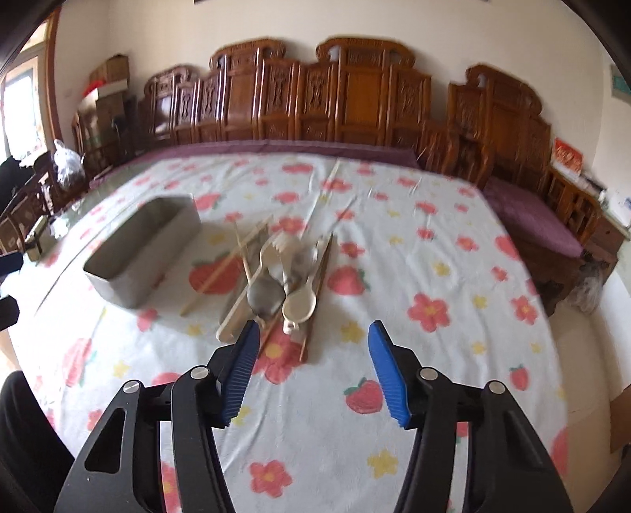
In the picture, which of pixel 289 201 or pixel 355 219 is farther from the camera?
pixel 289 201

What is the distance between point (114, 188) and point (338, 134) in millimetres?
1077

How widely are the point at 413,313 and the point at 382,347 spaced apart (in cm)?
18.7

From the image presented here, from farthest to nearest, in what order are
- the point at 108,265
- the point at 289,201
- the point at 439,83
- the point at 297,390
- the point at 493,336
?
the point at 439,83 → the point at 289,201 → the point at 108,265 → the point at 493,336 → the point at 297,390

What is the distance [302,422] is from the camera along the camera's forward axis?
177 millimetres

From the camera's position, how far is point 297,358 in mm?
223

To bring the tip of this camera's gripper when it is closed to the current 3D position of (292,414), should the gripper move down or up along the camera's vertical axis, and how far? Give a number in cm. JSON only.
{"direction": "down", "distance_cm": 9.1}

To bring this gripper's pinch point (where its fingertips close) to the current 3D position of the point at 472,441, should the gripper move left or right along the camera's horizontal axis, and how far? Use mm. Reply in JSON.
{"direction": "right", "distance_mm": 48}

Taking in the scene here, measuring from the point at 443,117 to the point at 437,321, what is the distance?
1.250 metres

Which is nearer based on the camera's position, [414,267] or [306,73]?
[414,267]

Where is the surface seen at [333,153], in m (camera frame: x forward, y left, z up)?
(1.014, -0.089, 0.511)

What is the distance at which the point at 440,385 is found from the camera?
0.213 ft

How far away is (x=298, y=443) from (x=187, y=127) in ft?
5.901

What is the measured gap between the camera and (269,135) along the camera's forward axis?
1.231 meters

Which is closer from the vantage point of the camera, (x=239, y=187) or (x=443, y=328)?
(x=443, y=328)

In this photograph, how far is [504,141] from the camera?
877 millimetres

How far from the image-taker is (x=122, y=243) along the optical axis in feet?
1.054

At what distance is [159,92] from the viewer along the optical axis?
46.90 inches

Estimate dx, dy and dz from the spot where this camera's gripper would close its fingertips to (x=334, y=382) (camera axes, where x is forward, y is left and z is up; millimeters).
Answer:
(75, -17, -70)

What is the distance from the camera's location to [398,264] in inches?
12.60

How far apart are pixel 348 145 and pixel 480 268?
1.013 metres

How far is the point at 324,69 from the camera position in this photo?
0.979 metres

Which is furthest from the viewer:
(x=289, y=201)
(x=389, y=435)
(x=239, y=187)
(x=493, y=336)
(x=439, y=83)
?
(x=439, y=83)

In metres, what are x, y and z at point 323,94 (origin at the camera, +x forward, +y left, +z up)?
(1.054, -0.050, 0.907)

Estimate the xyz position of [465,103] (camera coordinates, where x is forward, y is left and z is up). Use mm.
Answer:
(868, -792, 848)

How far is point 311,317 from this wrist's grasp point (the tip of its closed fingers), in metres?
0.130

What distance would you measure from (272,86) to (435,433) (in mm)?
1505
